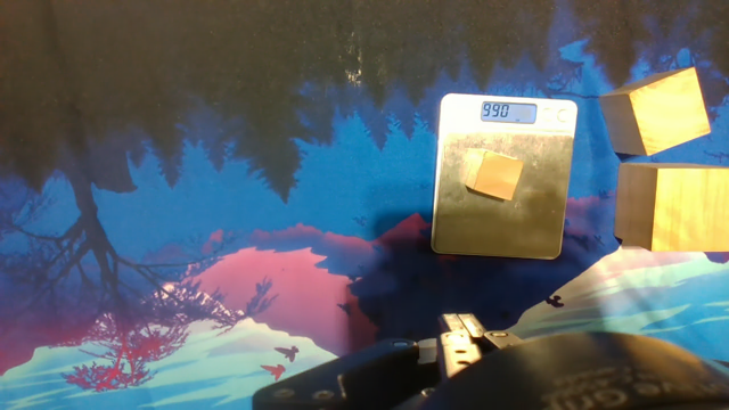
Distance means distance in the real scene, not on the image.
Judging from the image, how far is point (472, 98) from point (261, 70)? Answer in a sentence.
They're about 16.6 cm apart.

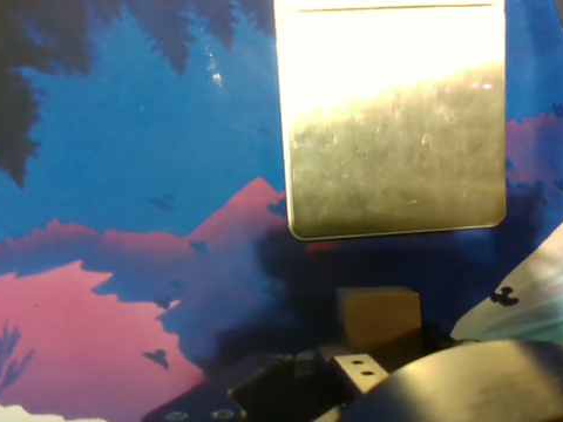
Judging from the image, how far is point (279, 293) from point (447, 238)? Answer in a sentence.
They're about 8.8 cm apart.

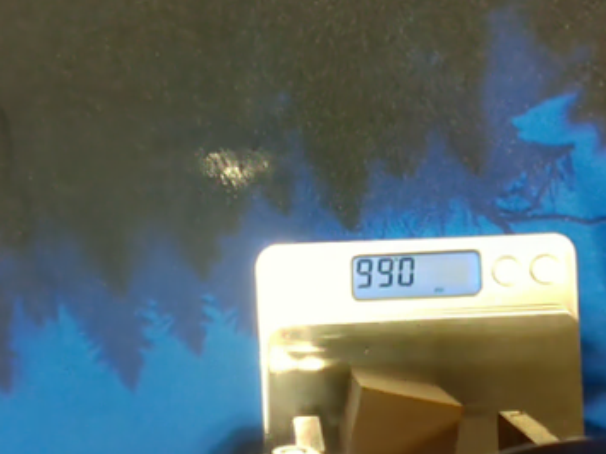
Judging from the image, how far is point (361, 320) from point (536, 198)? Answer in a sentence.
They're about 7.4 cm apart.

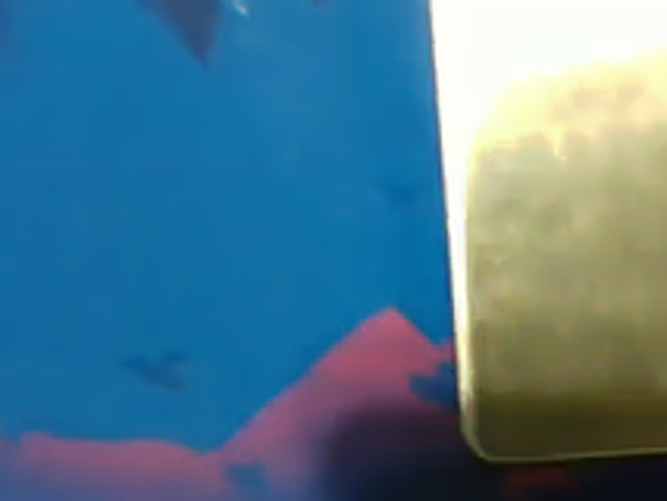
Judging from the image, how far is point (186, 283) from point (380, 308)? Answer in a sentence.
They're about 3.8 cm apart.

